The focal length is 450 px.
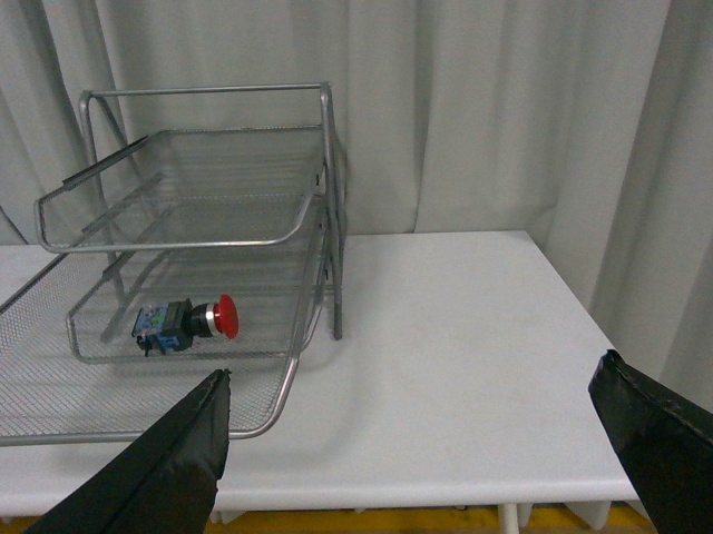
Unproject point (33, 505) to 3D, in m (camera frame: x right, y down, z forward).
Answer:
(-0.270, 0.195, 0.367)

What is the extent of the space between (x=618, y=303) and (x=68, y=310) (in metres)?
0.84

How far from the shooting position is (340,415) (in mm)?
431

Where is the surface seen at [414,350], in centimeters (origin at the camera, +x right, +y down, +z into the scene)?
(6.6, 9.0, 50.8)

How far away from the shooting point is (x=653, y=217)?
70.2 cm

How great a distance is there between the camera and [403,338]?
52.7 centimetres

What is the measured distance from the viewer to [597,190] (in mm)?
641

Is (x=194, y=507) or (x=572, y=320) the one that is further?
(x=572, y=320)

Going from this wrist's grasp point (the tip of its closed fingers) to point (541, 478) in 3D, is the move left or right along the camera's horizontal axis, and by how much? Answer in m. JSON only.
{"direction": "right", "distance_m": 0.147}

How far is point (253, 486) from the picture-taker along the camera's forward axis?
0.37 metres

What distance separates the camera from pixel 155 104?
2.053ft

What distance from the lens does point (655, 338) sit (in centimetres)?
74.5

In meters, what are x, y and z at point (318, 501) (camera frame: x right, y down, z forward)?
(-0.032, 0.188, 0.361)

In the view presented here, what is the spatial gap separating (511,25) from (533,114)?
0.409 feet

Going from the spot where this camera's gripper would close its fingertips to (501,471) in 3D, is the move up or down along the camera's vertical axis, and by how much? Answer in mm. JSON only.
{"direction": "down", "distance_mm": 147}

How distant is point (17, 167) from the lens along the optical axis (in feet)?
2.23

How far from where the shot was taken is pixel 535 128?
65.9 cm

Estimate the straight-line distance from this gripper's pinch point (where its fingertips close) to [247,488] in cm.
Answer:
32.5

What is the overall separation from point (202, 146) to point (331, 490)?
1.689 ft

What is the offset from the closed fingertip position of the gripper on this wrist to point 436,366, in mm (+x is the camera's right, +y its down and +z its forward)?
(79, 81, 386)

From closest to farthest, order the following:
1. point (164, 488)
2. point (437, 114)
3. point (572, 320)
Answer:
point (164, 488) < point (572, 320) < point (437, 114)

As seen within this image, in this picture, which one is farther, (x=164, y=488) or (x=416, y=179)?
(x=416, y=179)

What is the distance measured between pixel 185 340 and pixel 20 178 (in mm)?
505

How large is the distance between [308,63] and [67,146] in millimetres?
386

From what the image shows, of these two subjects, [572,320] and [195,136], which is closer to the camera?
[572,320]

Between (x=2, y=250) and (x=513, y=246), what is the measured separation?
0.85m

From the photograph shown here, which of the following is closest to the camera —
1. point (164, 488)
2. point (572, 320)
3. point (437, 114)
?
point (164, 488)
